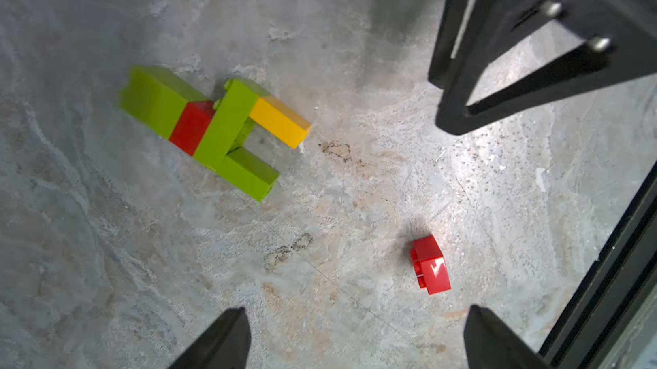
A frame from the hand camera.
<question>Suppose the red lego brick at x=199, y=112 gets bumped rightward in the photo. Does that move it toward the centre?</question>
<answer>yes</answer>
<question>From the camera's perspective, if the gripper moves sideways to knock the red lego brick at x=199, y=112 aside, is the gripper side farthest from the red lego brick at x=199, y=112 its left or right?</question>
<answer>right</answer>
